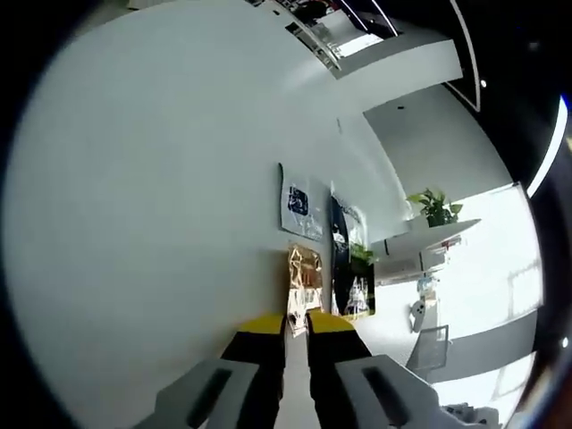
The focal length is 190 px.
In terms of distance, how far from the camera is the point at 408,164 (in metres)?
2.281

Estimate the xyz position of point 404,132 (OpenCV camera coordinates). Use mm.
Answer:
(1736, -1466, 2360)

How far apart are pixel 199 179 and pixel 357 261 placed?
19.7 centimetres

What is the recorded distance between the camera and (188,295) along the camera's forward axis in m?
0.081

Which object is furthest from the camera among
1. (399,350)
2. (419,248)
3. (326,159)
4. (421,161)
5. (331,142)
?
(421,161)

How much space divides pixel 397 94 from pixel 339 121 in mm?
2606

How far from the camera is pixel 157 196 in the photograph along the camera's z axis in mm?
80

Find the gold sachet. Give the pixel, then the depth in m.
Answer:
[304,278], 0.133 m

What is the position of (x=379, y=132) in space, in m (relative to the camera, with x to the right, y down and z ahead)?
(1.408, -1.541, 2.644)

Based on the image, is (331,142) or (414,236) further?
(331,142)

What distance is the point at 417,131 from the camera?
220.9 cm

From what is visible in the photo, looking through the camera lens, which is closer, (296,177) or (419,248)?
(296,177)

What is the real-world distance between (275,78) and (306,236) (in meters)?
0.233

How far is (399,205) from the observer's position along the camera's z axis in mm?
844

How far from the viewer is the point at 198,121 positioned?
0.108 m

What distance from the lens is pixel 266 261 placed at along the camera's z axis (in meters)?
0.128

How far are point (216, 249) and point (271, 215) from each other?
0.054 m

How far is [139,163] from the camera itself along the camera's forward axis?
7.3 cm
